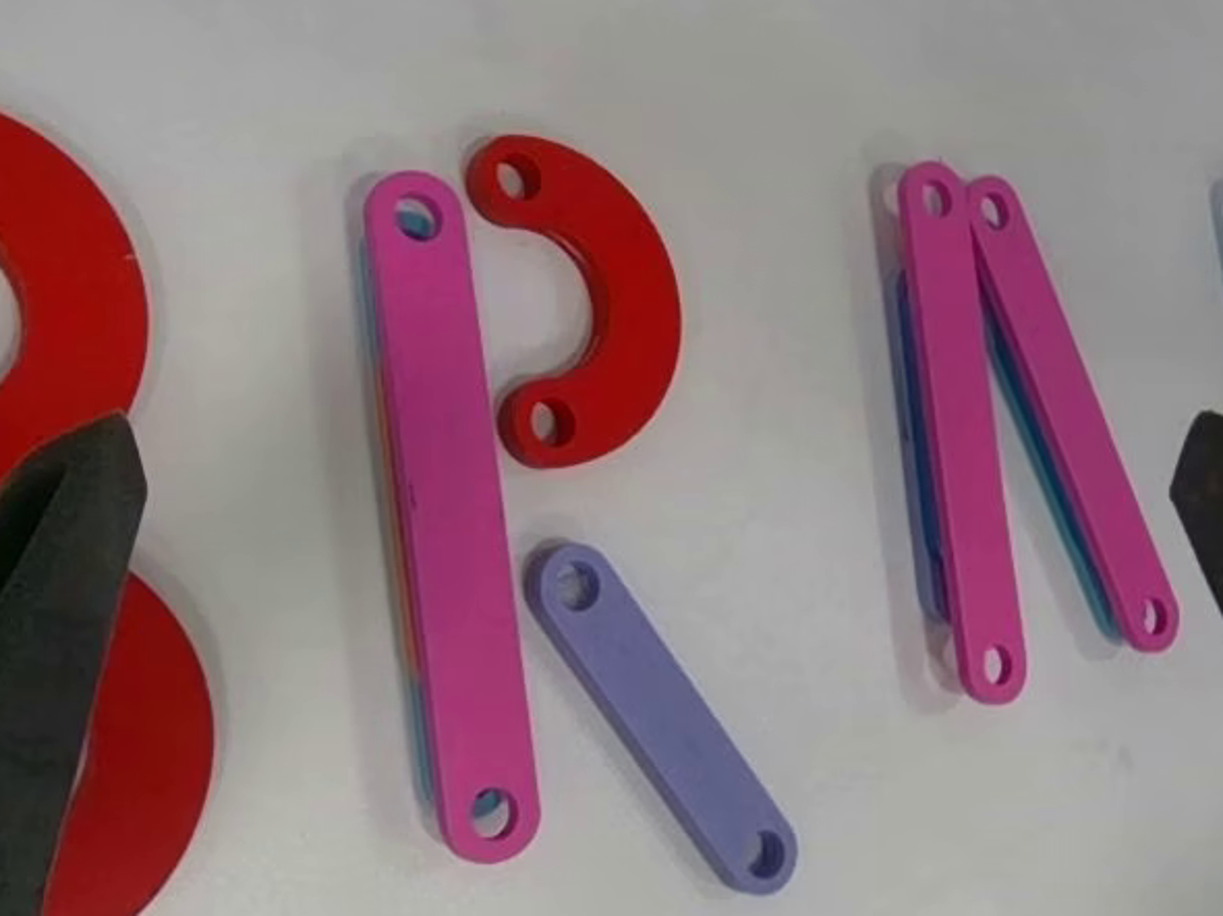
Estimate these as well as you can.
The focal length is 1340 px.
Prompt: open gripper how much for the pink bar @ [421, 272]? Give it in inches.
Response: The pink bar @ [421, 272]: about 0.8 in.

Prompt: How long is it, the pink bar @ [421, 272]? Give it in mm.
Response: 131 mm or so.

